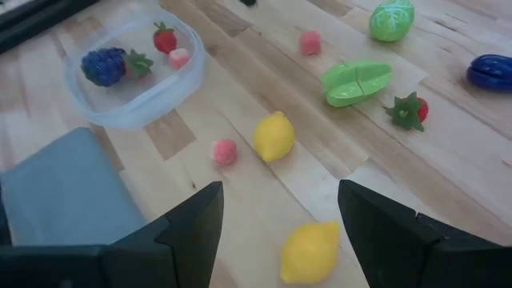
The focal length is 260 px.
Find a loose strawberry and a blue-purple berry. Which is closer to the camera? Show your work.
Loose strawberry: at (408, 110), depth ~ 25.8 cm
Blue-purple berry: at (105, 66), depth ~ 34.1 cm
Compare the depths: 25.8 < 34.1
Closer: loose strawberry
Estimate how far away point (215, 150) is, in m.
0.277
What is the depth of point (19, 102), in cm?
39.5
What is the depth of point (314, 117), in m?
0.303
